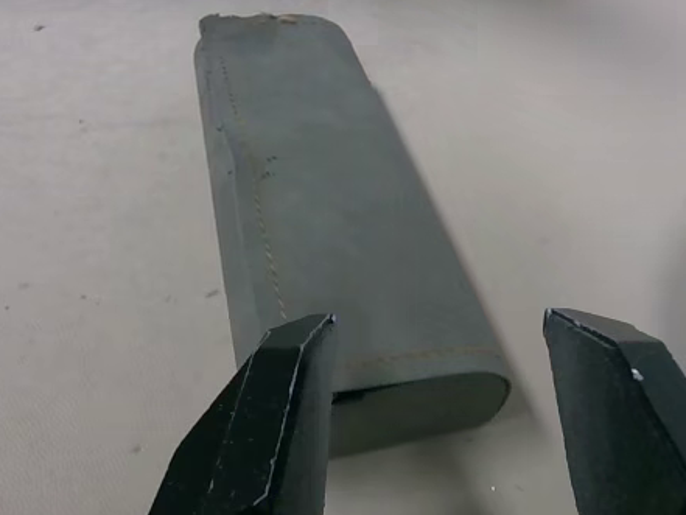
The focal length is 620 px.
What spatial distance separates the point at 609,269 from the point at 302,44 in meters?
0.127

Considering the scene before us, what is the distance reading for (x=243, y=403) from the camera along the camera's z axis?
0.239 feet

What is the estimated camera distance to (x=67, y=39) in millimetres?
253

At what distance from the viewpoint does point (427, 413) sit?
136 millimetres

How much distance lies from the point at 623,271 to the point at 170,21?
0.685 feet

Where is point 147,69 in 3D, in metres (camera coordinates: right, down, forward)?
(-0.076, -0.074, 0.244)

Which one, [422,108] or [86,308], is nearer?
[86,308]

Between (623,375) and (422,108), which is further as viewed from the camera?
(422,108)

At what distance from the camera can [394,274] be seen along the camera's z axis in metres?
0.148

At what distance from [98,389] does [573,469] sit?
11.2cm

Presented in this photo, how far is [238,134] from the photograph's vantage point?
177mm

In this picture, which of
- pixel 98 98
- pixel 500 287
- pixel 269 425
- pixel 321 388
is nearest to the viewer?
pixel 269 425

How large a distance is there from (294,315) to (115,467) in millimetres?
53

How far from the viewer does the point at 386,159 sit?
0.179 metres

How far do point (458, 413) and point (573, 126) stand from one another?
145 mm

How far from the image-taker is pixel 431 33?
0.273 meters

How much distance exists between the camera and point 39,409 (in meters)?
0.147

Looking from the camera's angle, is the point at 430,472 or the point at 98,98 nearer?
the point at 430,472

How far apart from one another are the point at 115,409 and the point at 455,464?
0.268ft

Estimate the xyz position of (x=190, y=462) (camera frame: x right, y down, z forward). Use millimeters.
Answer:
(-17, 23, 67)

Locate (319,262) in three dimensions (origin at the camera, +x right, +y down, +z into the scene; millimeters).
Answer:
(-5, 1, 148)

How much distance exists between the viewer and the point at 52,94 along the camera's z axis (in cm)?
23.0

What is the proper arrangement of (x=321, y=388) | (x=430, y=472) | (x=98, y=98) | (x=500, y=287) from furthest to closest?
1. (x=98, y=98)
2. (x=500, y=287)
3. (x=430, y=472)
4. (x=321, y=388)
